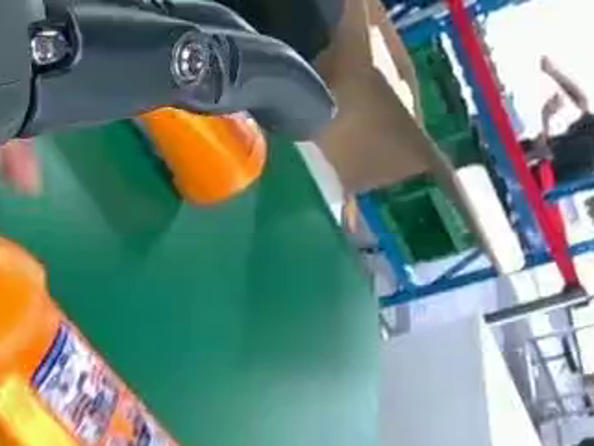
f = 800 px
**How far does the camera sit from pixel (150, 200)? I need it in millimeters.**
594 mm

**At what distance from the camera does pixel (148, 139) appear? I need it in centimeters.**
59.5 cm

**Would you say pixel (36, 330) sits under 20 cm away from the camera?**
no

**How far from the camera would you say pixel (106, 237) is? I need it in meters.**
0.528 m

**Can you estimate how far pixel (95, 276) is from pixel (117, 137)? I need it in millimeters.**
123 mm

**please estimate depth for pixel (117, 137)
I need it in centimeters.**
57.8 cm

